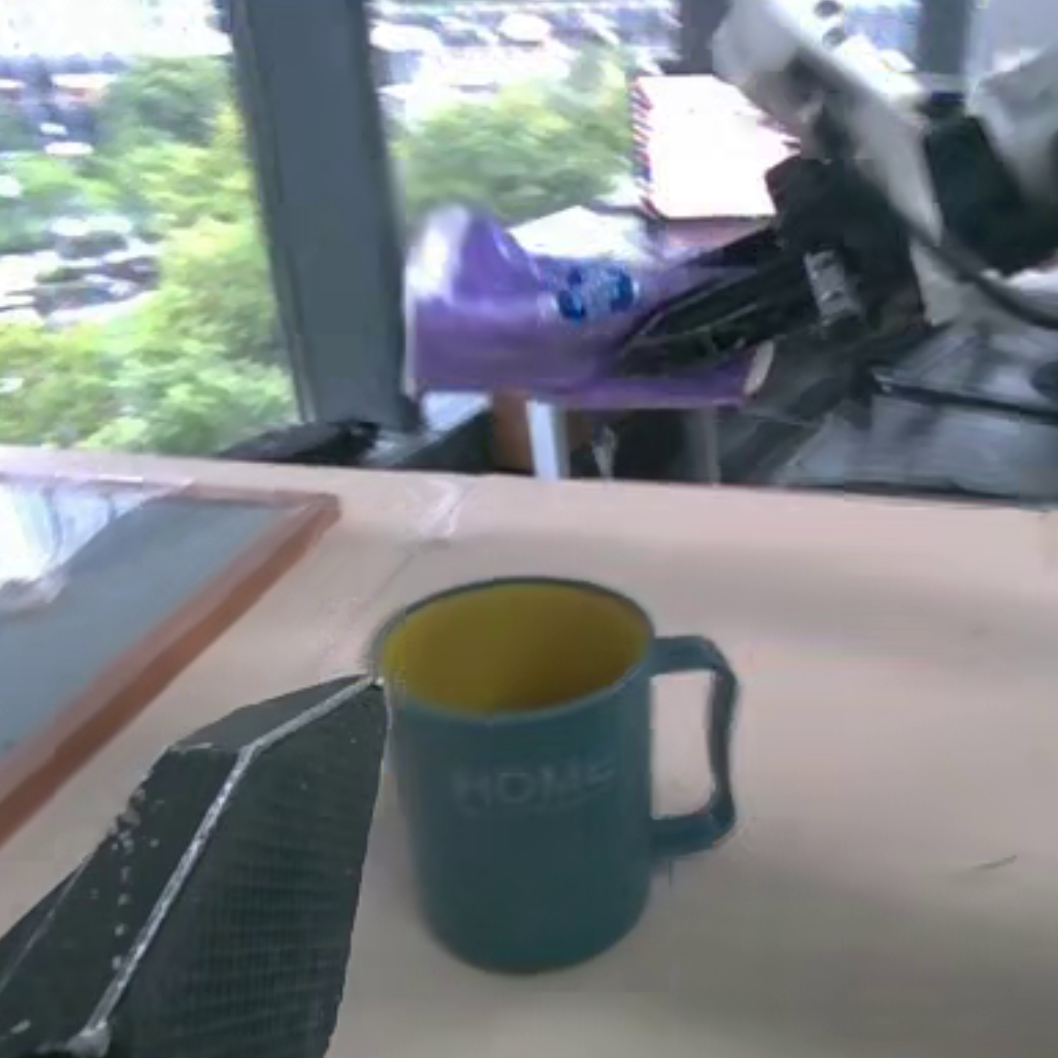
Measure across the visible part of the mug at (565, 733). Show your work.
Real size ≈ 11.7 cm
Opposite edges: (537, 580), (605, 946)
Size in pixels = √((605 − 537)² + (946 − 580)²) = 372 px
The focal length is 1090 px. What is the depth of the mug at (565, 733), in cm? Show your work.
Depth = focal length × real size ÷ size in pixels = 1090 × 11.7 ÷ 372 = 34.3 cm
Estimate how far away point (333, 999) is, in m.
0.084
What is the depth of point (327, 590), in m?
0.578
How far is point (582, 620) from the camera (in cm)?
33.8
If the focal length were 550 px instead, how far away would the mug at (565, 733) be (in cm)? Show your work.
Depth = focal length × real size ÷ size in pixels = 550 × 11.7 ÷ 372 = 17.3 cm
